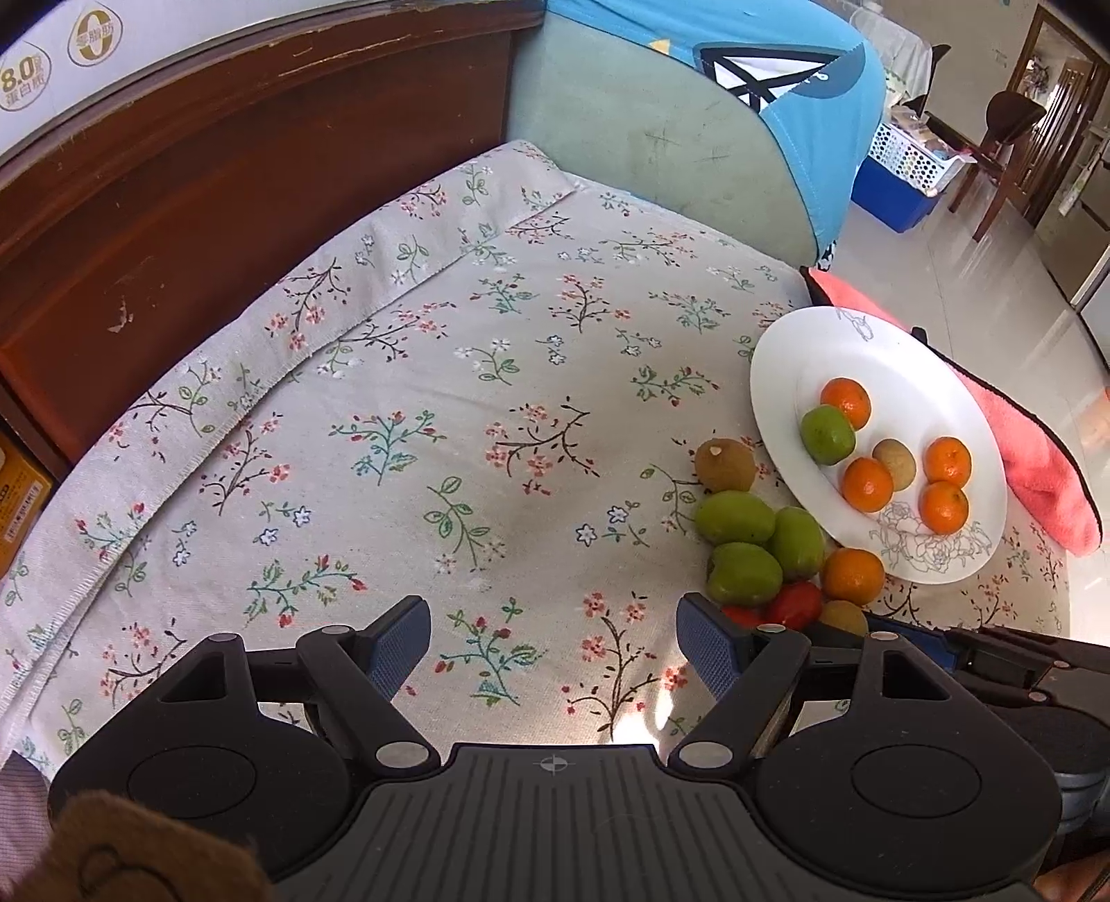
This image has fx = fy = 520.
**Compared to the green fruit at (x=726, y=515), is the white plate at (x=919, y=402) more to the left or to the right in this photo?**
right

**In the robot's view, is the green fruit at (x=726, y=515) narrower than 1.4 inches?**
Yes.

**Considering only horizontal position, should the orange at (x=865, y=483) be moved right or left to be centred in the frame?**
left

